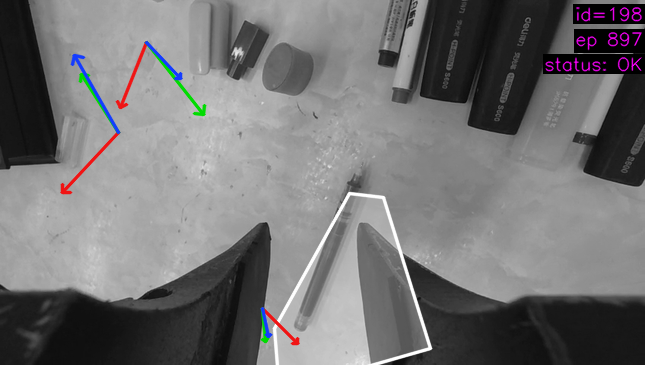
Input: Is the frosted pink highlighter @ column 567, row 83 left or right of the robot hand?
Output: Right.
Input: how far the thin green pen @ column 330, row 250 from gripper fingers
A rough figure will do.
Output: 65 mm.
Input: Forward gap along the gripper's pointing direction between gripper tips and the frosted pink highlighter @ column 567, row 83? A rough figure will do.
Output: 52 mm.
